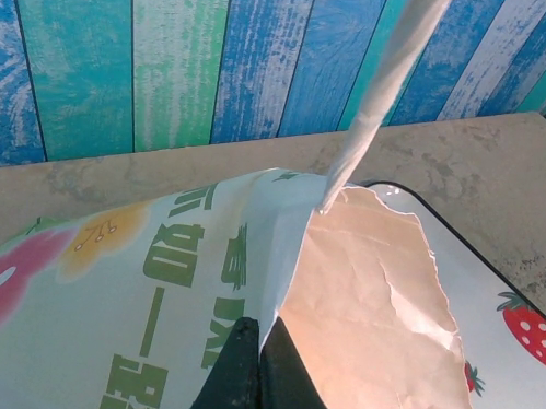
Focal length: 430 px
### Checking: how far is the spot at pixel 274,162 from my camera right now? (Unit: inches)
20.6

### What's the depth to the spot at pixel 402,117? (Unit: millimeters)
656

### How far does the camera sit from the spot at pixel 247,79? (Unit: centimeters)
49.2

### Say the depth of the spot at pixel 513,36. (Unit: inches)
24.4

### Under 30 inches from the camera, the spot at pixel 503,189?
yes

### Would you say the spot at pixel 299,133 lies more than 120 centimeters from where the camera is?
no

